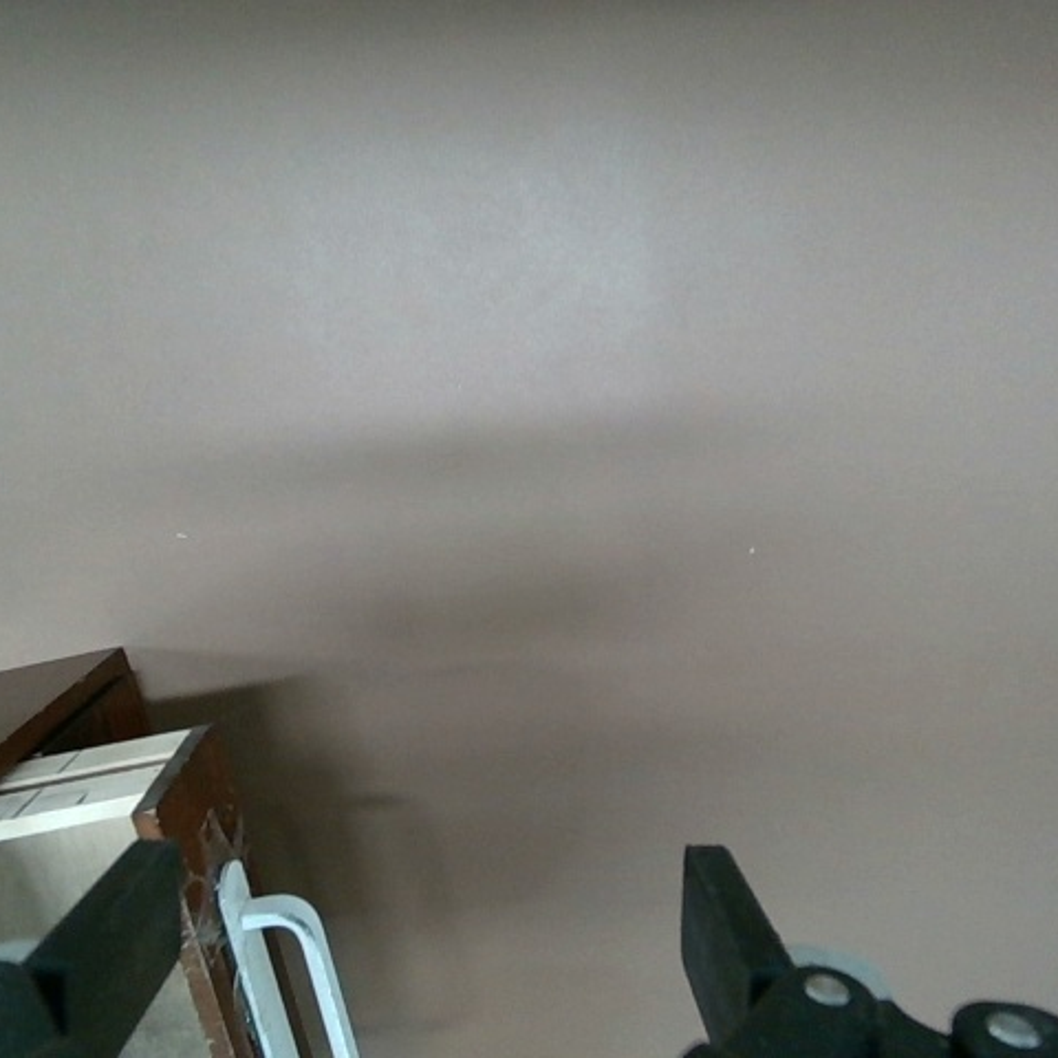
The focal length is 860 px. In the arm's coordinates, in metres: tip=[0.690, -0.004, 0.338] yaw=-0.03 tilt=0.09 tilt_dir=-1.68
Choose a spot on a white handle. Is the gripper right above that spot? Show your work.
White handle: at (247, 913)
Spot straight below the gripper: (467, 485)
Gap right in the image ≈ -0.094 m
Gap up in the image ≈ -0.159 m
Image right, in the arm's axes = (cos(yaw), sin(yaw)) = (cos(-0.03), sin(-0.03)) = (1.000, -0.030)
Image up, in the arm's axes = (-sin(yaw), cos(yaw)) = (0.030, 1.000)
Move = gap right × image right + gap up × image up = -0.094 × (1.000, -0.030) + (-0.159) × (0.030, 1.000) = (-0.099, -0.156) m
Target = tip + move = (0.690, -0.004) + (-0.099, -0.156) = (0.591, -0.160) m
Distance to move = √((-0.099)² + (-0.156)²) = 0.185 m
Lined up (within 0.02 m)? 0.185 ≥ 0.02, so no
